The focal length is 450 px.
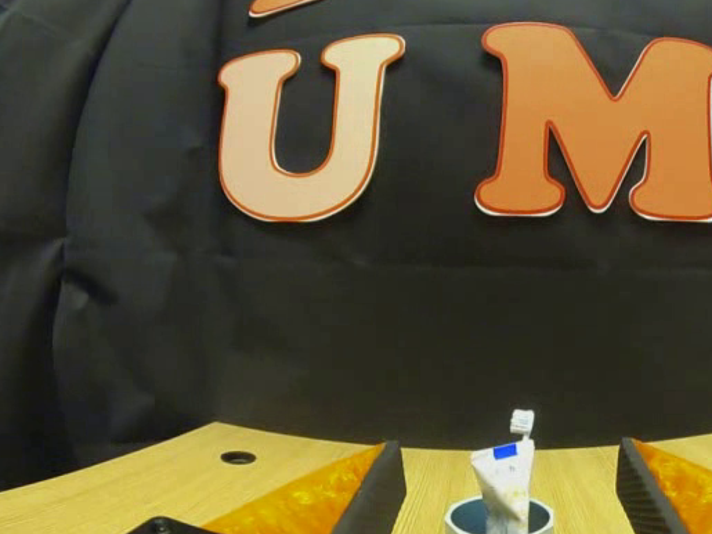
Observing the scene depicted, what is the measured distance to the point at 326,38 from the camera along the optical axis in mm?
641

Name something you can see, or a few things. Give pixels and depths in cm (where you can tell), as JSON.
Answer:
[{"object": "toothpaste tube", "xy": [505, 490], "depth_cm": 23.6}, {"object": "toothbrush", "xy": [523, 424]}]

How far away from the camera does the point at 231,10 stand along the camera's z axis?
28.55 inches

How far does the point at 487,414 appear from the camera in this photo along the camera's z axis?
0.606 metres

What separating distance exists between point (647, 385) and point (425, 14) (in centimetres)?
75.8

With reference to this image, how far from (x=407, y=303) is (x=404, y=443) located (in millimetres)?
260

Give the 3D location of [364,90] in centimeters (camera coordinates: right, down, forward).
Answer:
(-0.4, -29.3, 60.8)

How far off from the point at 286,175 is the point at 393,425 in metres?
0.459

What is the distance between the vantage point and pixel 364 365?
650mm

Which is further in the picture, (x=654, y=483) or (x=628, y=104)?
(x=628, y=104)

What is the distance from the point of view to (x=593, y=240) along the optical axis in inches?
21.14

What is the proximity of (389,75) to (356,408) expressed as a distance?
1.896ft

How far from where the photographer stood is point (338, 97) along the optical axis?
2.036 feet

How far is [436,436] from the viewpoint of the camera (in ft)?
2.072

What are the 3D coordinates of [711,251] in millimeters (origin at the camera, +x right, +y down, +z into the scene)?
(513, -24, 486)

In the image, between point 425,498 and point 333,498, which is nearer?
point 333,498

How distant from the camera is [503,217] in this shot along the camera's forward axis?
1.865ft

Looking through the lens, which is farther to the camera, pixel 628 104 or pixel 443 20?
pixel 443 20
